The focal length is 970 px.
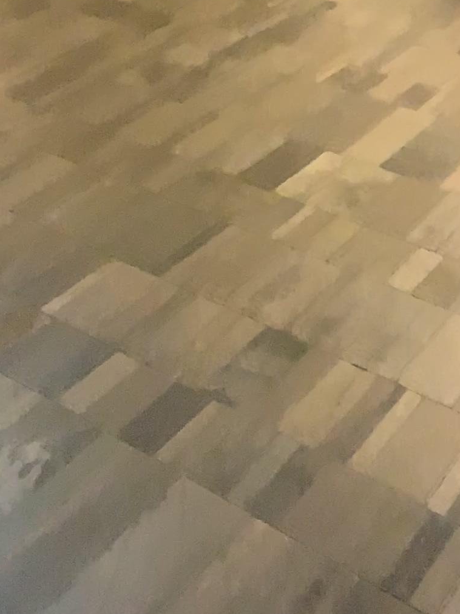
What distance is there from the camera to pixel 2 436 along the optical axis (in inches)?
119

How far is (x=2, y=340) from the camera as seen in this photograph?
3.38 metres

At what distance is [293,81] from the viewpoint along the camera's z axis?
4.89 metres

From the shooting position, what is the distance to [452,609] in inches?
98.3

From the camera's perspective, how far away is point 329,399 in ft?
10.2

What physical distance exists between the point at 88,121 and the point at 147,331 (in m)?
1.64

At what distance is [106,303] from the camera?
3526mm

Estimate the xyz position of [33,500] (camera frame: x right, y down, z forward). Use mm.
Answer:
(-557, 547, 2816)

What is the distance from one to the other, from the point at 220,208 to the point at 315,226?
416 mm

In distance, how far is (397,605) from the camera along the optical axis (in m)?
2.51

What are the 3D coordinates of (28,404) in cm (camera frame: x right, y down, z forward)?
(-64, 31, 312)

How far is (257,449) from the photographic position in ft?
9.69

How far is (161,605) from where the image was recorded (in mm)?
2531

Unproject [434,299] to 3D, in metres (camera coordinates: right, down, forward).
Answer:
(0.75, -0.03, 3.50)

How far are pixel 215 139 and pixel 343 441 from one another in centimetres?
196
